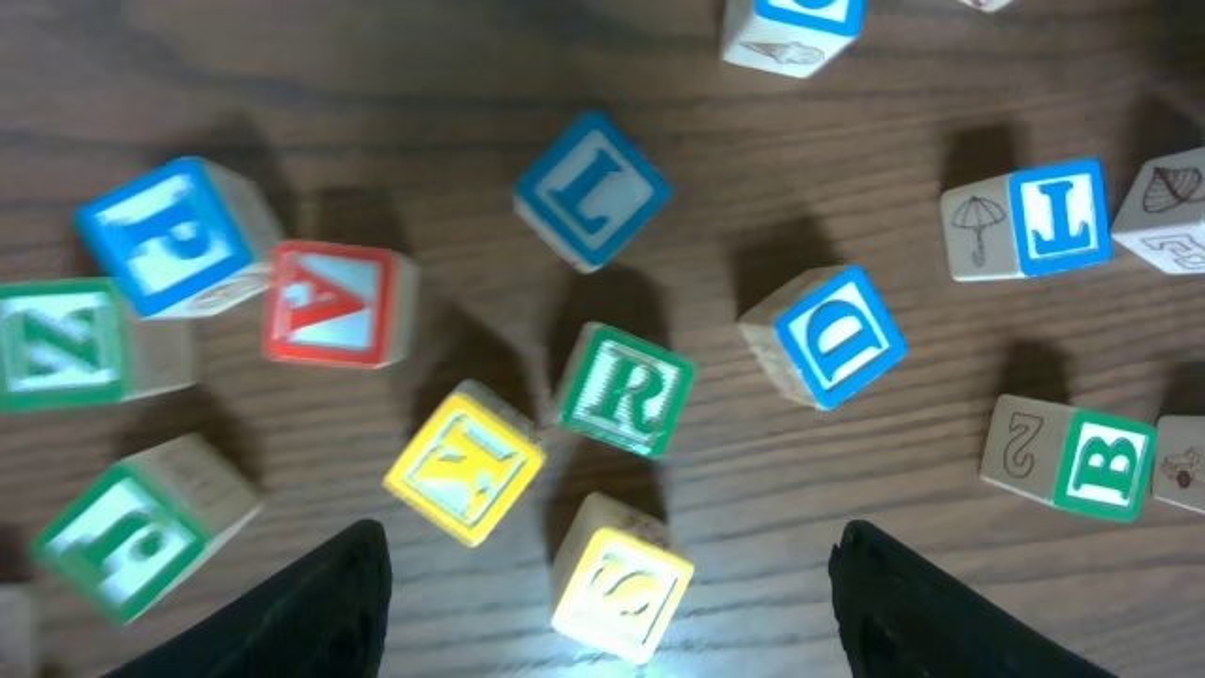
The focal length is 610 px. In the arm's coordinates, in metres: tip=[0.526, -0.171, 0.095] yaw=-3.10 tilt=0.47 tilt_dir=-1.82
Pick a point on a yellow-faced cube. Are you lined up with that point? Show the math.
Yellow-faced cube: pixel (465, 468)
Spot straight below the gripper: (558, 444)
Gap right in the image ≈ -0.026 m
Gap up in the image ≈ -0.001 m
Image right, in the arm's axes = (cos(yaw), sin(yaw)) = (cos(-3.10), sin(-3.10)) = (-0.999, -0.042)
Image up, in the arm's axes = (-sin(yaw), cos(yaw)) = (0.042, -0.999)
Move = gap right × image right + gap up × image up = -0.026 × (-0.999, -0.042) + (-0.001) × (0.042, -0.999) = (0.026, 0.002) m
New position = tip + move = (0.526, -0.171) + (0.026, 0.002) = (0.552, -0.169) m
Distance to move = √(0.026² + 0.002²) = 0.026 m
Lined up (within 0.02 m)? 0.026 ≥ 0.02, so no
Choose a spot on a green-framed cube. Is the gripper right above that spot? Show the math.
Green-framed cube: pixel (626, 387)
Spot straight below the gripper: (558, 444)
Gap right in the image ≈ 0.015 m
Gap up in the image ≈ 0.020 m
Image right, in the arm's axes = (cos(yaw), sin(yaw)) = (cos(-3.10), sin(-3.10)) = (-0.999, -0.042)
Image up, in the arm's axes = (-sin(yaw), cos(yaw)) = (0.042, -0.999)
Move = gap right × image right + gap up × image up = 0.015 × (-0.999, -0.042) + 0.020 × (0.042, -0.999) = (-0.014, -0.021) m
New position = tip + move = (0.526, -0.171) + (-0.014, -0.021) = (0.512, -0.192) m
Distance to move = √((-0.014)² + (-0.021)²) = 0.025 m
Lined up (within 0.02 m)? 0.025 ≥ 0.02, so no
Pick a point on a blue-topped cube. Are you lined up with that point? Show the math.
Blue-topped cube: pixel (592, 191)
Spot straight below the gripper: (558, 444)
Gap right in the image ≈ 0.005 m
Gap up in the image ≈ 0.071 m
Image right, in the arm's axes = (cos(yaw), sin(yaw)) = (cos(-3.10), sin(-3.10)) = (-0.999, -0.042)
Image up, in the arm's axes = (-sin(yaw), cos(yaw)) = (0.042, -0.999)
Move = gap right × image right + gap up × image up = 0.005 × (-0.999, -0.042) + 0.071 × (0.042, -0.999) = (-0.002, -0.071) m
New position = tip + move = (0.526, -0.171) + (-0.002, -0.071) = (0.524, -0.242) m
Distance to move = √((-0.002)² + (-0.071)²) = 0.071 m
Lined up (within 0.02 m)? 0.071 ≥ 0.02, so no
